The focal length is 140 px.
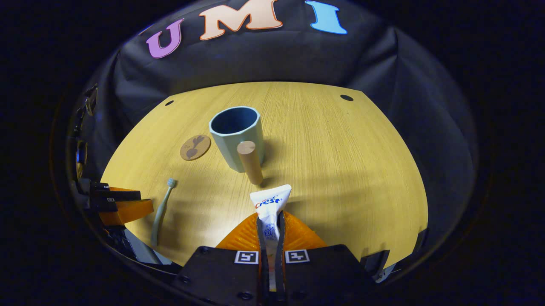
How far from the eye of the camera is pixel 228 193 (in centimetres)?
21.8

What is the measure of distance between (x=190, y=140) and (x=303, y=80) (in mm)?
551

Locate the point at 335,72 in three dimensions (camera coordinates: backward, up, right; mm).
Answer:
(-457, 433, 284)

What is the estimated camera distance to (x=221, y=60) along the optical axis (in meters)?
0.450

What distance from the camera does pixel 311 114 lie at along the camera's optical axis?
359 millimetres

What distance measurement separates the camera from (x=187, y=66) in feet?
1.492

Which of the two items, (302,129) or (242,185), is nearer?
(242,185)

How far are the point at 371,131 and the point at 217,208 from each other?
43.2cm

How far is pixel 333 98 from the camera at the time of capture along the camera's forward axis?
0.424 metres

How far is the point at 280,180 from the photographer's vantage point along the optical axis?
0.768 feet

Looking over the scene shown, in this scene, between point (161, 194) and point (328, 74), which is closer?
point (161, 194)

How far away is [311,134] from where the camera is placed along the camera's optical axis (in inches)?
12.03

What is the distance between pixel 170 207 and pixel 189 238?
3.29 inches

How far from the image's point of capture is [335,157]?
260 millimetres

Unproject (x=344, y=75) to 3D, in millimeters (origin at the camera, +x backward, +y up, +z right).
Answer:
(-460, 423, 329)

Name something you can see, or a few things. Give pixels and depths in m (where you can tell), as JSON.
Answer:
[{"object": "toothpaste", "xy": [269, 208]}, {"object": "round coaster", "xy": [196, 146], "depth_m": 0.290}, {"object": "cup", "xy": [236, 133]}, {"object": "toothbrush", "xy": [160, 212]}]

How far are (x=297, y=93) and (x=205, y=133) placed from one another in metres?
0.353

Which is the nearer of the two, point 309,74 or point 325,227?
point 325,227
